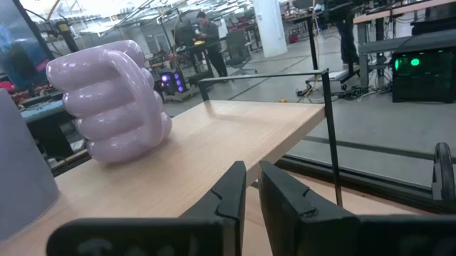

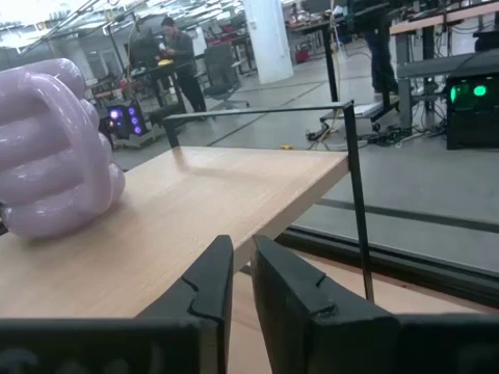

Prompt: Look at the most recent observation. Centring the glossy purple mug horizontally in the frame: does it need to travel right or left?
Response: right

